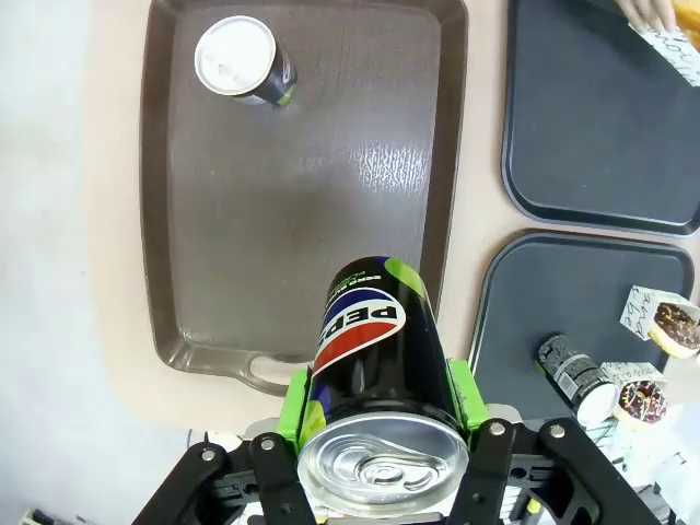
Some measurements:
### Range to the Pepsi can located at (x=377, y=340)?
about 0.122 m

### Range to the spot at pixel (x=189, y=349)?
about 0.400 m

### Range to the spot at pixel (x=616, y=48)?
about 0.309 m

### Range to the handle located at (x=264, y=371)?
about 0.409 m

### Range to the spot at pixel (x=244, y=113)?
about 0.323 m

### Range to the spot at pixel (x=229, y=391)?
about 0.430 m

